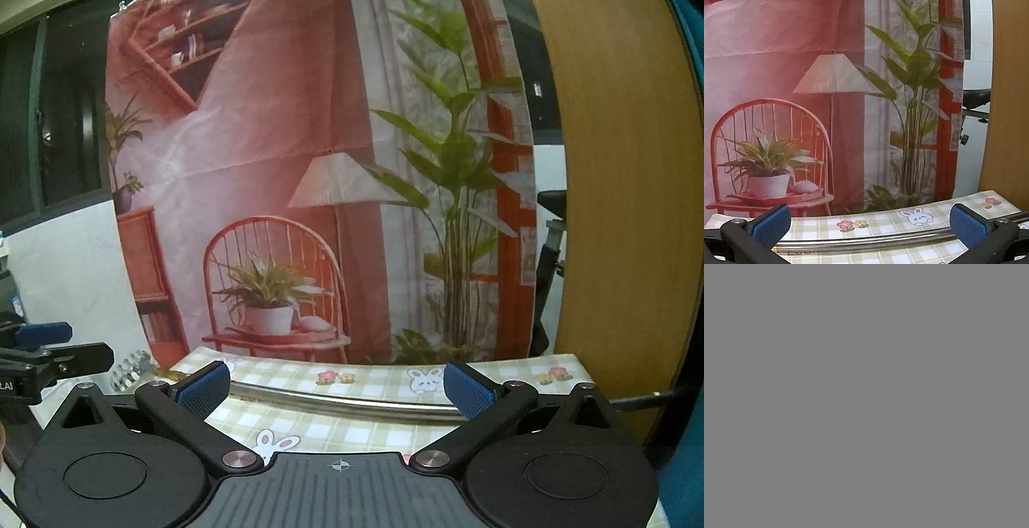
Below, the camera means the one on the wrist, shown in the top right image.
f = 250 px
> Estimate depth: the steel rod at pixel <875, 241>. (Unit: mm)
512
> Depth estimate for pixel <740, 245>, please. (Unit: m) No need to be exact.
0.07
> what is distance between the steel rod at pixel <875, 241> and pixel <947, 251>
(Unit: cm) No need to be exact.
17
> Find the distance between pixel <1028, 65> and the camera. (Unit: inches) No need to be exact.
25
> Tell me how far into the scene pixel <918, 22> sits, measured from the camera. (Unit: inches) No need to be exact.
31
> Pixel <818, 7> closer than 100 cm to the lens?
Yes
